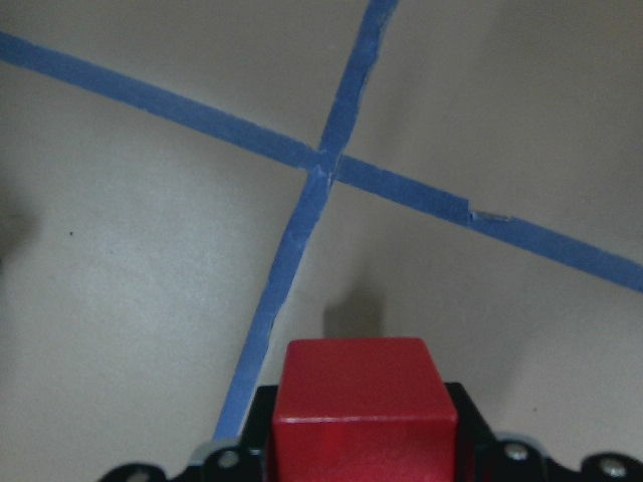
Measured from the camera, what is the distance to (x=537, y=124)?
0.535 ft

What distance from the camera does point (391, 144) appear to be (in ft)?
0.554

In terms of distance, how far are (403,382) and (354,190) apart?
0.071m

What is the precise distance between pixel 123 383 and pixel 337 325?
97 millimetres

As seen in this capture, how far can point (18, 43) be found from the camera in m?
0.173

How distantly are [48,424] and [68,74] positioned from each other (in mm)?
152

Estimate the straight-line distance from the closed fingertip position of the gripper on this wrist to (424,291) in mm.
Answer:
51

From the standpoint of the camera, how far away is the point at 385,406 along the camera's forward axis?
0.419ft

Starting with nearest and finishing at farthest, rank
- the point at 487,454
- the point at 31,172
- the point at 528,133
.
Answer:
the point at 487,454 → the point at 528,133 → the point at 31,172

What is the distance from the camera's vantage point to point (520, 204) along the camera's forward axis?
0.556ft

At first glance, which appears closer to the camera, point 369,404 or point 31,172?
point 369,404

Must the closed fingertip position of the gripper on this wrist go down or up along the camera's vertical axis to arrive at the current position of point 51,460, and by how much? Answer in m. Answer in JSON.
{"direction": "down", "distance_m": 0.044}

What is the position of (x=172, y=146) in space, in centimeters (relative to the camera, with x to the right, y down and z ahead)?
(-5.7, -3.6, 17.6)

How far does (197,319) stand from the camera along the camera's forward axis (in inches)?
7.54

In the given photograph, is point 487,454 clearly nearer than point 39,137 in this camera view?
Yes

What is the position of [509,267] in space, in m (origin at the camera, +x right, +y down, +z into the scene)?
(0.070, 0.010, 0.175)

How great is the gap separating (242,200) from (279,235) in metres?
0.019

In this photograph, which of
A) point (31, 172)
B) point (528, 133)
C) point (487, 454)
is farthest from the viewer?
point (31, 172)

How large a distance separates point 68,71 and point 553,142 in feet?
0.585

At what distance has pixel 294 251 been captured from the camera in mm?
181

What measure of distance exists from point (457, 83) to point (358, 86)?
0.034m

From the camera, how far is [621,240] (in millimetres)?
169

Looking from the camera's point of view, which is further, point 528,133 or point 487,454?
point 528,133

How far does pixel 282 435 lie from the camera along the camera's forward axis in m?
0.124

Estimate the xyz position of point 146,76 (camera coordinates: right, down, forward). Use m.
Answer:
(-0.065, -0.060, 0.172)

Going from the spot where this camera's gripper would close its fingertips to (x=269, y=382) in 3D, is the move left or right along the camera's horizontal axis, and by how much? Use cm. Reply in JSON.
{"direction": "left", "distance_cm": 3.4}

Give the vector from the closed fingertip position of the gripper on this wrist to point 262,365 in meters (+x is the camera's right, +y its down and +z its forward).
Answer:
(-0.037, -0.006, 0.033)
